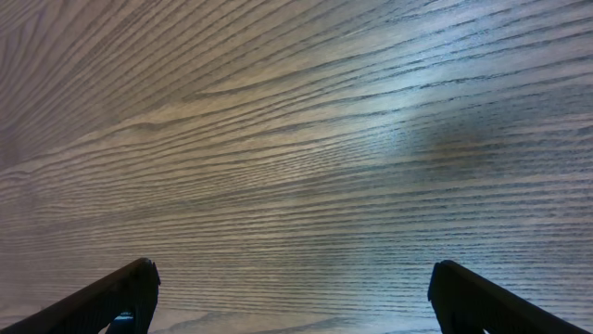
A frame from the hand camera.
**Which one is closer up, the point at (498, 96) or the point at (188, 19)?**
The point at (498, 96).

**What depth would a depth sensor at the camera report for the point at (230, 168) (cm)?**
Approx. 20.9 cm.

**For the point at (132, 312) and the point at (430, 32), whose distance to the camera is larger?**
The point at (430, 32).

**how far apart the point at (188, 19) and the point at (18, 181)
[cm]**
Approx. 28.8 cm.

**How far are the point at (498, 96) and the point at (132, 312) from each other (cm)?**
Approx. 17.0 cm.

**How far away does the point at (261, 311) sit from the point where this was shot (cm)?**
Approx. 21.5 cm.

**What's the distance from my viewpoint to the point at (18, 181) (cm)?**
Approx. 32.9 cm.

**In three-dimensional space, how far apart are the point at (230, 168) and the point at (261, 311) (cm)?**
Approx. 10.5 cm.

